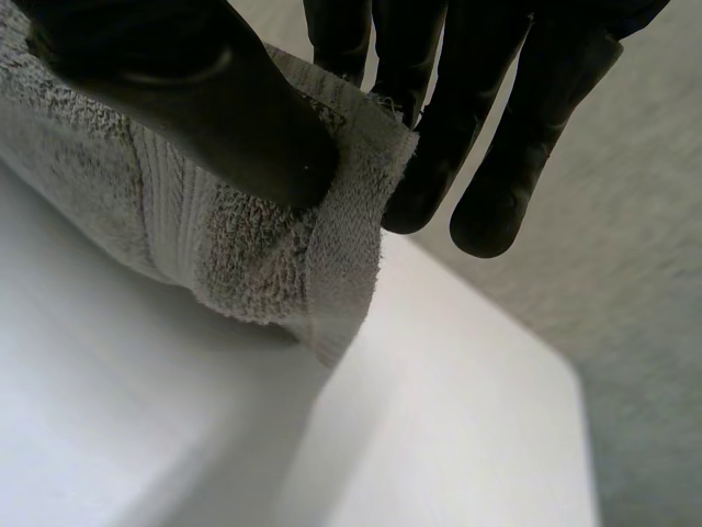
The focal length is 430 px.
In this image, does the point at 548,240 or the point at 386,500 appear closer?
the point at 386,500

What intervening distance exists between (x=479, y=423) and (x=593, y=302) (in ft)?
1.115

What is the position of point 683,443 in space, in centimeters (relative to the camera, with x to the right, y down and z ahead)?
(53.5, 29.1, 68.0)

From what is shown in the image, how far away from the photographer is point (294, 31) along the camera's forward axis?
28.68 inches

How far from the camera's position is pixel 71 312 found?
311 mm

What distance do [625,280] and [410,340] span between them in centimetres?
37.2

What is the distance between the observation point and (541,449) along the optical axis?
48.1cm

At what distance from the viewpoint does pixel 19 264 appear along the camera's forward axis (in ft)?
1.031

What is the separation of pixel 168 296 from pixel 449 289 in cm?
43.9

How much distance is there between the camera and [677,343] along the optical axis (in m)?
0.640

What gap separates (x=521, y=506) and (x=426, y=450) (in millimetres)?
107

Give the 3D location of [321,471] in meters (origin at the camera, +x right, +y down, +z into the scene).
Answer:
(-0.019, 0.161, 0.328)

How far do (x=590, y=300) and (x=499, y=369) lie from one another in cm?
22.3

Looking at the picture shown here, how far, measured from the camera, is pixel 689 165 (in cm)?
56.9

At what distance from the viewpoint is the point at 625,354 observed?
674 millimetres

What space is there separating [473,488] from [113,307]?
0.343 m

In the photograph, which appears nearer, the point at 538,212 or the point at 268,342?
the point at 268,342

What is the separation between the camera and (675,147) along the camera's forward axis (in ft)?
1.867

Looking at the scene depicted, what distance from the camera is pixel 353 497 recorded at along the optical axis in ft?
1.062

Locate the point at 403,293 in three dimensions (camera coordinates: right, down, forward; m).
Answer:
(0.076, 0.046, 0.590)

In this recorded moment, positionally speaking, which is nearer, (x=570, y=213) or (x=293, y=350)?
(x=293, y=350)
